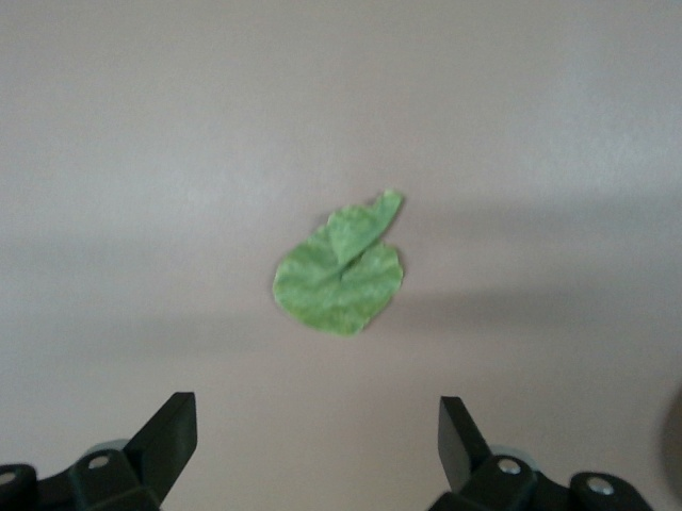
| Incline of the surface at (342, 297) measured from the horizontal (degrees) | 3 |
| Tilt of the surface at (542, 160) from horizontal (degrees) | 0 |
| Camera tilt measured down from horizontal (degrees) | 82 |
